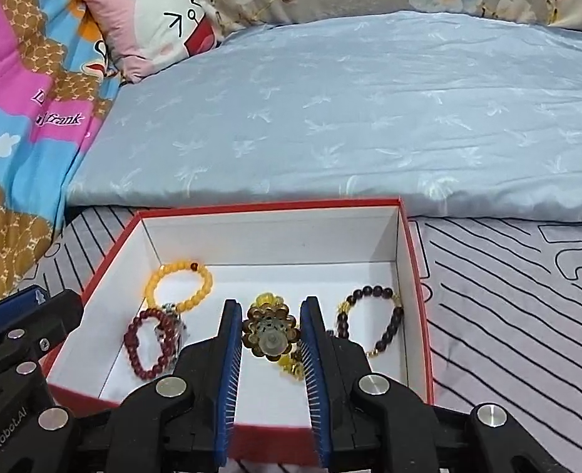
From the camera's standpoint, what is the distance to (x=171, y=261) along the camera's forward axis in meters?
0.358

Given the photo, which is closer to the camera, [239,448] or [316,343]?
[316,343]

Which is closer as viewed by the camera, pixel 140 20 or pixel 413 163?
pixel 413 163

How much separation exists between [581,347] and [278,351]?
0.816 ft

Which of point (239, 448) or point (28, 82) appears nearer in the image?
point (239, 448)

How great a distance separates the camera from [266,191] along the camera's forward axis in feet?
1.249

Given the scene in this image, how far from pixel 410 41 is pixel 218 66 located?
0.440 metres

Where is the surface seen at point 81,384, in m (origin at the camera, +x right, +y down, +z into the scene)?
(-0.147, 0.108, 0.234)

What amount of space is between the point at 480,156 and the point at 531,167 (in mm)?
60

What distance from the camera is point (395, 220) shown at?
30.2 centimetres

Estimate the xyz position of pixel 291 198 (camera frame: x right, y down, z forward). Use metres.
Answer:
(0.001, -0.037, 0.375)

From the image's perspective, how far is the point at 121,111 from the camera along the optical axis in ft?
2.124

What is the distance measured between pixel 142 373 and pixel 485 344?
249 millimetres

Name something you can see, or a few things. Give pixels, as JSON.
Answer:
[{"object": "dark red bracelet", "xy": [144, 348]}]

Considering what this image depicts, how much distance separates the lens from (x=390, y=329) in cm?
26.6

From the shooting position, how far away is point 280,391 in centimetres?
24.7

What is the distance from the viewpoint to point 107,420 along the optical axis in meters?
0.069

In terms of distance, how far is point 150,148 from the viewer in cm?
49.3
